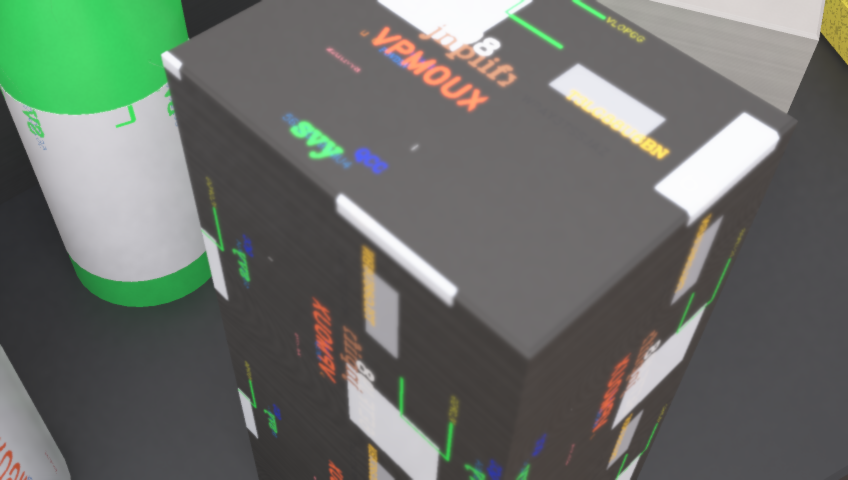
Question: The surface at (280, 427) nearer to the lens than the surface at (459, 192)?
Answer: No.

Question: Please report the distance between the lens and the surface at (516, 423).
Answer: 149 millimeters.

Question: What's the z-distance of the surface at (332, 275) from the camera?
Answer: 170 millimeters.

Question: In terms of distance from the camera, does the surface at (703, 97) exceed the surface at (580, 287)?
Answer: Yes.

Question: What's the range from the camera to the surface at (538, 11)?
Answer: 181 millimeters.

